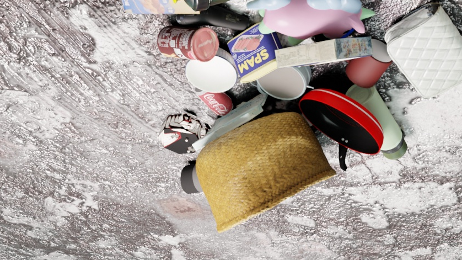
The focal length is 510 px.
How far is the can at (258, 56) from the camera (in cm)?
107.5
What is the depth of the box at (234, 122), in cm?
121.8
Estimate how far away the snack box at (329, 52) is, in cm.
101.6
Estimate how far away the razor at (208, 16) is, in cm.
106.4
